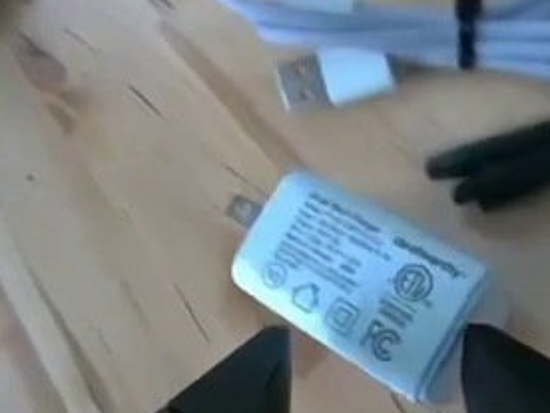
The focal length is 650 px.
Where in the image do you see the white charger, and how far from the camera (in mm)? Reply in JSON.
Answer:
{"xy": [357, 288], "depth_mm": 113}

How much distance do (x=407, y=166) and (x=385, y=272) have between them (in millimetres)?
55

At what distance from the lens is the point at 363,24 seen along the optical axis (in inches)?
5.95

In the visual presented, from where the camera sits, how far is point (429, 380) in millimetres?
104

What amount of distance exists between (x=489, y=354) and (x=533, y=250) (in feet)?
0.194

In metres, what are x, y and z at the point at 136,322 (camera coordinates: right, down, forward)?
(-0.038, 0.032, 0.180)

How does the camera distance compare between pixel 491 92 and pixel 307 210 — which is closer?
pixel 307 210

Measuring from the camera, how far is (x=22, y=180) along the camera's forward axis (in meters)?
0.216

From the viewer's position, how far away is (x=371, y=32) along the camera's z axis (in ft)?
0.495

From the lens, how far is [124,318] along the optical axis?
7.16 inches

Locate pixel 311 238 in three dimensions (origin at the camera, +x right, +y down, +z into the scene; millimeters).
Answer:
(7, 6, 119)

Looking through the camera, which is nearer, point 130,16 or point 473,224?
point 473,224

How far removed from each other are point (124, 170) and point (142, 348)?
5.4 cm

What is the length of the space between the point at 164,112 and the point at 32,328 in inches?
2.94

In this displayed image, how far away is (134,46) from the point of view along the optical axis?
0.696 ft

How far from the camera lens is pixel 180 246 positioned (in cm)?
18.1

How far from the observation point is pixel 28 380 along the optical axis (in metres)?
0.190

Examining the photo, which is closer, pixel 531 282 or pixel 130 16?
pixel 531 282
